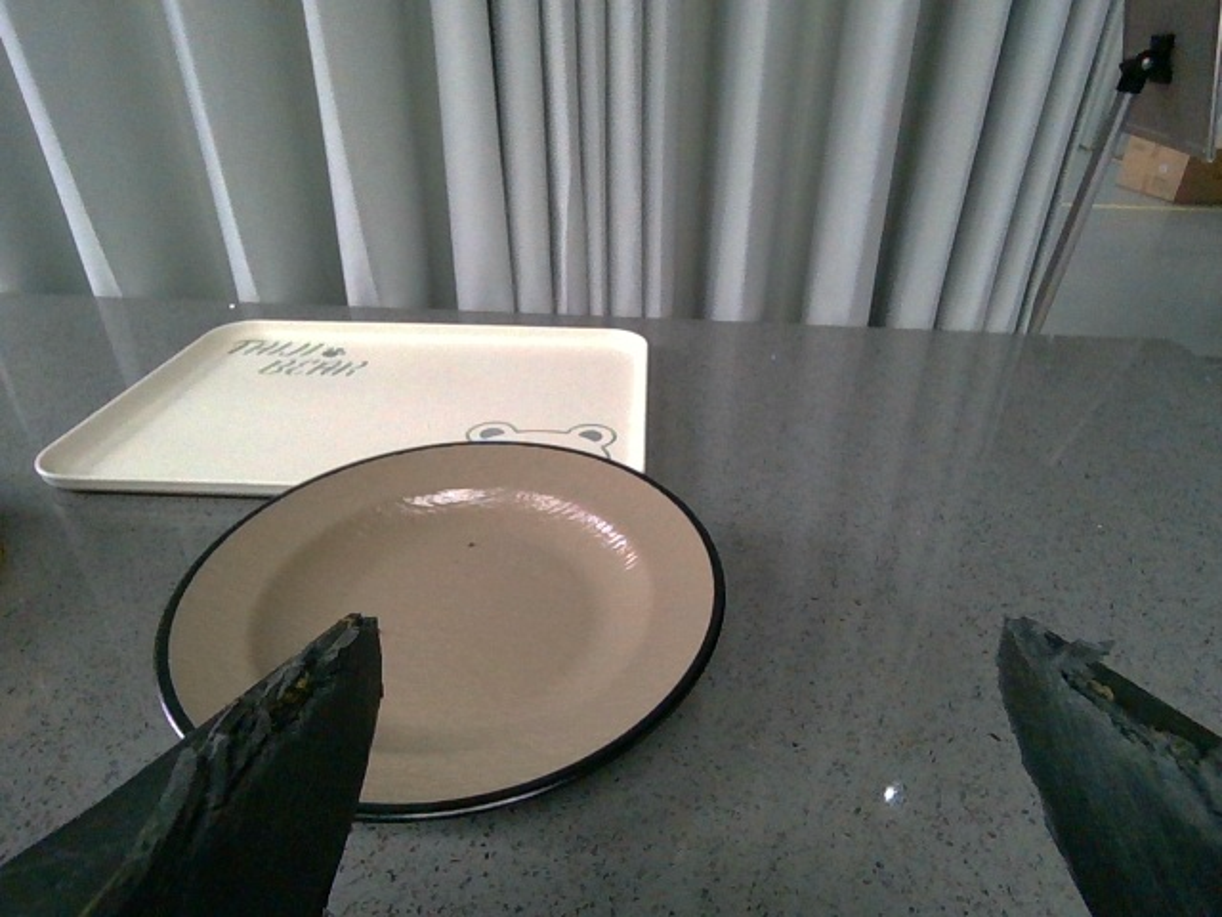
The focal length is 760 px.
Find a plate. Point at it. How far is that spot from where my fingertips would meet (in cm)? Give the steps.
Where the fingertips would meet: pixel (671, 638), depth: about 10.0 cm
Plate: pixel (461, 612), depth: about 33.1 cm
Ahead = object depth - fingertip depth = 33.1 - 10.0 = 23.1 cm
Right of the fingertips: about -7.3 cm
Down from the fingertips: about 4.1 cm
Distance = sqrt(ahead^2 + right^2 + down^2) = sqrt(23.1^2 + (-7.3)^2 + 4.1^2) = 24.6 cm
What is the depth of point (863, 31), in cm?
58.5
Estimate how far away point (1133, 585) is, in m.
0.39
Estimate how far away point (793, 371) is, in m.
0.62
